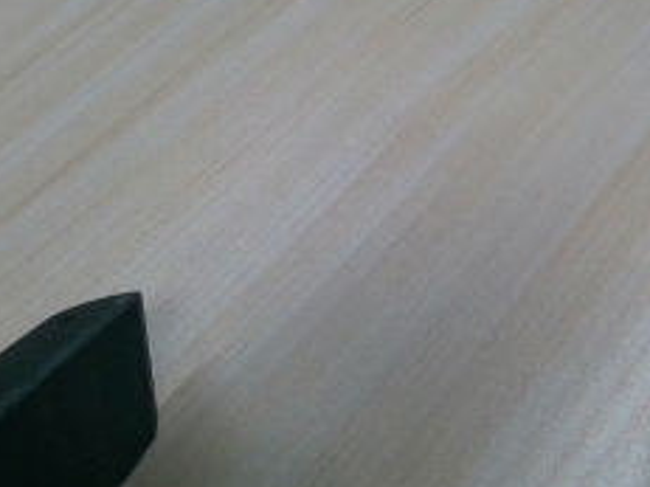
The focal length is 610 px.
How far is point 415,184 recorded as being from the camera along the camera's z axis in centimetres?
11.7

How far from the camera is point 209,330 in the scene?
10.7 centimetres

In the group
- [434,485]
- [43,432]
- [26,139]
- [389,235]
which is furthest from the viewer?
[26,139]

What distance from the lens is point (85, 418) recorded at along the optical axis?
0.238ft

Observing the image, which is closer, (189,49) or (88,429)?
(88,429)

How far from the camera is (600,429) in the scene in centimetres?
9.1

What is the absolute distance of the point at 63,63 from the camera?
0.467 ft

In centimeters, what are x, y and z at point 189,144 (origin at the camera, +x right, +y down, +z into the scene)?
(-2.7, -2.0, 12.8)

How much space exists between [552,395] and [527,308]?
0.051 ft

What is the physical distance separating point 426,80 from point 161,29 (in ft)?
0.201

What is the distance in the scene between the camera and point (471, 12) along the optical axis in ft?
0.458

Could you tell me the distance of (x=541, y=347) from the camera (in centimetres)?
9.8

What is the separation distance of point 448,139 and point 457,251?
0.026m

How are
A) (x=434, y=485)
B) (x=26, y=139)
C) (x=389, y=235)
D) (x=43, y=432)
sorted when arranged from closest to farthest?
(x=43, y=432) < (x=434, y=485) < (x=389, y=235) < (x=26, y=139)

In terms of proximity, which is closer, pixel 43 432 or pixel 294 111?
pixel 43 432

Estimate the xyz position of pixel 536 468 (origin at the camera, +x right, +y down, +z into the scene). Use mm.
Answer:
(32, 34, 89)

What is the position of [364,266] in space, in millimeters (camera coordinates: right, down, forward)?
(7, 4, 110)

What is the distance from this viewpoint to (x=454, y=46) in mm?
135

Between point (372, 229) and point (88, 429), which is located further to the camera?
point (372, 229)

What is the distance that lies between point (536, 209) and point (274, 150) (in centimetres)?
5.3

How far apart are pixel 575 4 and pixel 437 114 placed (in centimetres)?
4.7

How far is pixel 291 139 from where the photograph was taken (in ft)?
0.413

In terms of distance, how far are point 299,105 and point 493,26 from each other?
0.048 metres
